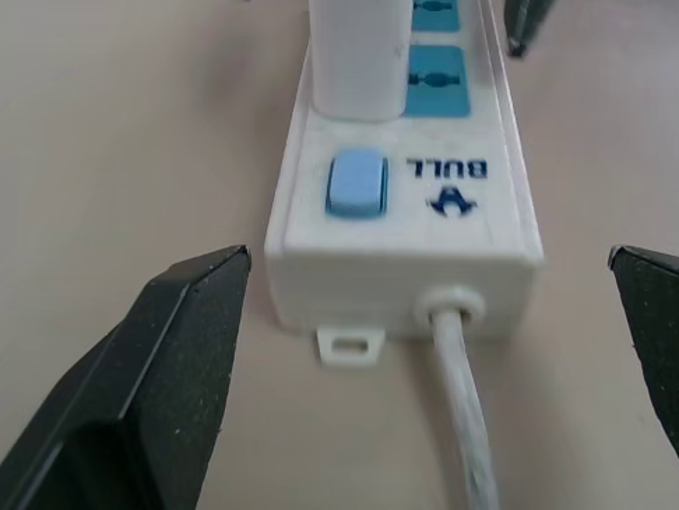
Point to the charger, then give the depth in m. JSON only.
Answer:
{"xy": [363, 7], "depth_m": 0.114}

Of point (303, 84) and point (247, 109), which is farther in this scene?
point (247, 109)

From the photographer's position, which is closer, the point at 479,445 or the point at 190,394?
the point at 190,394

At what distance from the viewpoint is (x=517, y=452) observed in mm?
118

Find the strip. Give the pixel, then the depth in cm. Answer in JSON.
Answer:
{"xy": [405, 187], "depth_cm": 12.2}

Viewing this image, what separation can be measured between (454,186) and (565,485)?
0.068 meters

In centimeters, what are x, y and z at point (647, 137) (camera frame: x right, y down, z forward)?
(10.4, -4.0, 17.7)

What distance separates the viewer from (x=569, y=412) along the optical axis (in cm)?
12.4

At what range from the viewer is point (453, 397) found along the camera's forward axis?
0.116 m

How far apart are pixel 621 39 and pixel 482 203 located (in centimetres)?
14.8

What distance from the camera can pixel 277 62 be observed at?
8.16 inches

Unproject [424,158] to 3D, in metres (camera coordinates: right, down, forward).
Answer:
(0.020, -0.023, 0.127)

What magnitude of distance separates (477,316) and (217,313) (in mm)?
61

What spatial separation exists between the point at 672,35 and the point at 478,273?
0.578 ft

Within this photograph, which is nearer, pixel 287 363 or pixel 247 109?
pixel 287 363

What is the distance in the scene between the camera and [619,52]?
8.16 inches

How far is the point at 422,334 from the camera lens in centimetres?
13.3

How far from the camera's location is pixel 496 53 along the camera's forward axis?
152 millimetres

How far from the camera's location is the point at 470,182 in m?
0.122
